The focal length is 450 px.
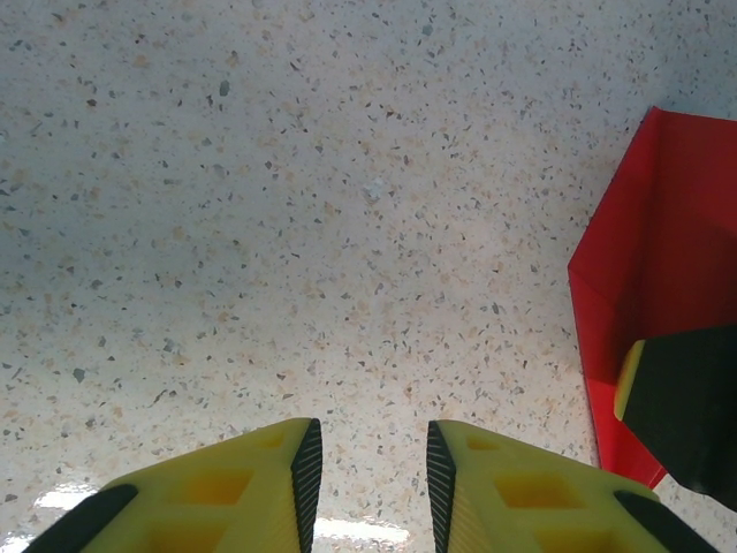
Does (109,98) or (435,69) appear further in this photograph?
(435,69)

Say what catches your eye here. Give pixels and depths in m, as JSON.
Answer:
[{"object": "red plane", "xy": [668, 255], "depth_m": 0.220}]

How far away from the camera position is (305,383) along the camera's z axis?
0.541 ft

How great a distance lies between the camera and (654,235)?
8.78 inches

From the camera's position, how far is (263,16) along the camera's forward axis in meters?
0.159

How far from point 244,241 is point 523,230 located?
11.9 centimetres

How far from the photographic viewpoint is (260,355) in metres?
0.160

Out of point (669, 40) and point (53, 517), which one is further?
point (669, 40)

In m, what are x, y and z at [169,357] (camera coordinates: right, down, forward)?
(-0.066, 0.027, 0.149)

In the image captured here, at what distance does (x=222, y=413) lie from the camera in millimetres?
155

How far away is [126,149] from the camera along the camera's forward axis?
0.144 meters

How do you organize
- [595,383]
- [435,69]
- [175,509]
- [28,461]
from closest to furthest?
1. [175,509]
2. [28,461]
3. [435,69]
4. [595,383]

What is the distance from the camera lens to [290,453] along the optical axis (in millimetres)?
74

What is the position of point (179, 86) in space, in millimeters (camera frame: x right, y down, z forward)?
(-64, -63, 150)

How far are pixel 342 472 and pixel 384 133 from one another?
0.432ft

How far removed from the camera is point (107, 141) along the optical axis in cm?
14.2

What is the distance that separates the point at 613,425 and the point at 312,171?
0.606ft

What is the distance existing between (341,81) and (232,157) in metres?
0.051
